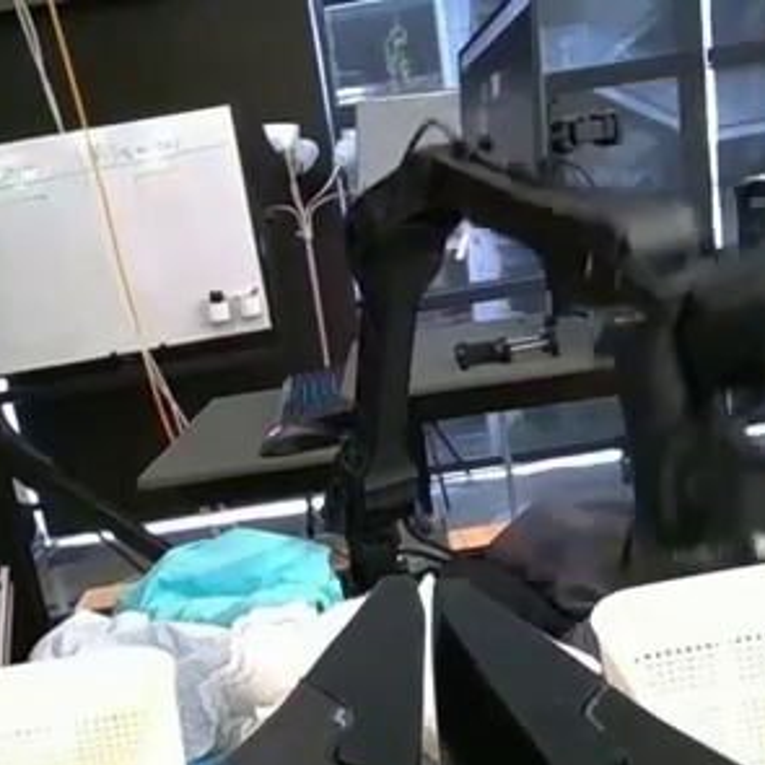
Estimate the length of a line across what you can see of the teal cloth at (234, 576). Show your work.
True size ≈ 19.9 cm
Opposite edges: (123, 595), (330, 561)
Size in the image = √((330 − 123)² + (595 − 561)²) = 210 px
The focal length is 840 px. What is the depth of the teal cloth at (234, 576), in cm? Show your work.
Depth = focal length × true size / size in the image = 840 × 19.9 / 210 = 79.6 cm
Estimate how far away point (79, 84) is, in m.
3.279
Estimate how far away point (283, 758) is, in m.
0.061
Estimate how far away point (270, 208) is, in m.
3.399
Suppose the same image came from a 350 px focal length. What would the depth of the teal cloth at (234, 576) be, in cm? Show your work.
Depth = focal length × true size / size in the image = 350 × 19.9 / 210 = 33.2 cm
